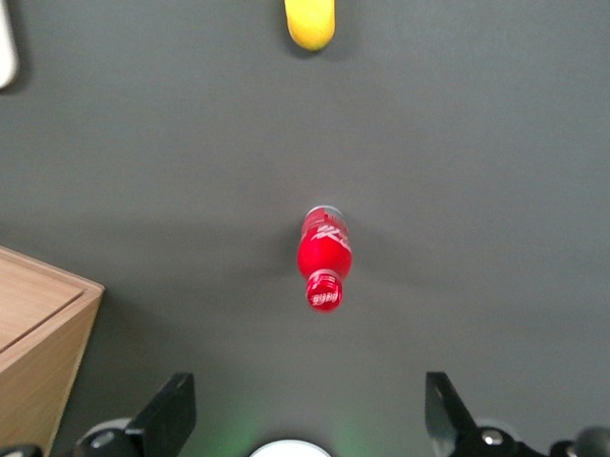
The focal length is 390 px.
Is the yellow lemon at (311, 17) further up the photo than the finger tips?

Yes.

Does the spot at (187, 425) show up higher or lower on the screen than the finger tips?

The spot at (187, 425) is lower in the camera image.

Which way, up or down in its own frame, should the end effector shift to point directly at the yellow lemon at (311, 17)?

Move the gripper up.

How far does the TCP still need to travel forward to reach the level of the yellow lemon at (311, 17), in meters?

The yellow lemon at (311, 17): 0.228 m.

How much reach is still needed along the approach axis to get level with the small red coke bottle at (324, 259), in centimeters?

I'd say 17.6 cm.

